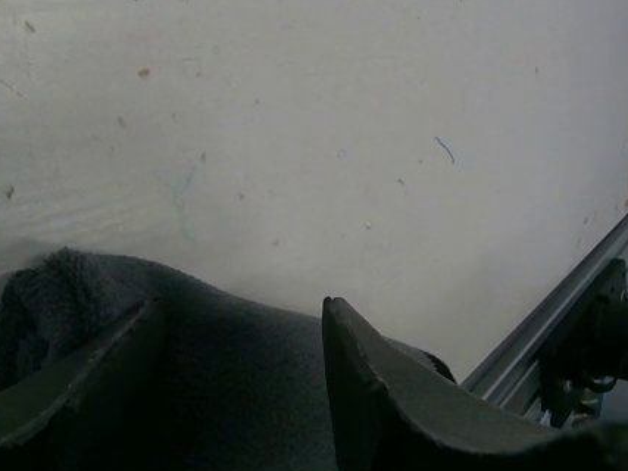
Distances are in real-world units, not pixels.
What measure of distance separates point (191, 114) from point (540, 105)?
295 millimetres

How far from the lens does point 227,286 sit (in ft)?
0.617

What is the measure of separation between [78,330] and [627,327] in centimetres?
44.3

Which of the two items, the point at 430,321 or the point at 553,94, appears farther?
the point at 553,94

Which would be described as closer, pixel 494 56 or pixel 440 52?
pixel 440 52

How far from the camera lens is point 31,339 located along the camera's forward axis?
0.131 metres

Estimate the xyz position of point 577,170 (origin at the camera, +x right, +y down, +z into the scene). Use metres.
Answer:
(0.208, -0.052, 0.466)

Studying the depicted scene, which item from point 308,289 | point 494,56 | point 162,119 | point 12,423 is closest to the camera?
point 12,423

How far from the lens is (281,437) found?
161 mm

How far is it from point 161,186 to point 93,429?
0.295 feet

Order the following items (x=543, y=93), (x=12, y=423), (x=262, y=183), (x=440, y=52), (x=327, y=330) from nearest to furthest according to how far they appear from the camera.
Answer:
1. (x=12, y=423)
2. (x=327, y=330)
3. (x=262, y=183)
4. (x=440, y=52)
5. (x=543, y=93)

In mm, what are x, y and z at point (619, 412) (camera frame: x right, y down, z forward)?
(297, 172, 582)

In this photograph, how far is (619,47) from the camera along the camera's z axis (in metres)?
0.534

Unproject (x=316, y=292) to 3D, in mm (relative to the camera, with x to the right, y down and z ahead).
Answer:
(1, 22, 225)

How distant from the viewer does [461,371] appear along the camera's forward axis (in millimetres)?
333

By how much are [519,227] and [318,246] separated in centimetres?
20.6

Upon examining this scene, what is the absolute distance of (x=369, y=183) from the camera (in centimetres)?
24.6

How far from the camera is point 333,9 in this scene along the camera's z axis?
8.56 inches

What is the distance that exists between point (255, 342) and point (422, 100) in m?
0.161

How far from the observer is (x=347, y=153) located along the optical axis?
23.2 cm

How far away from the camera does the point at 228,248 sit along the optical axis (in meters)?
0.187

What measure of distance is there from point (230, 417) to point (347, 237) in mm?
102
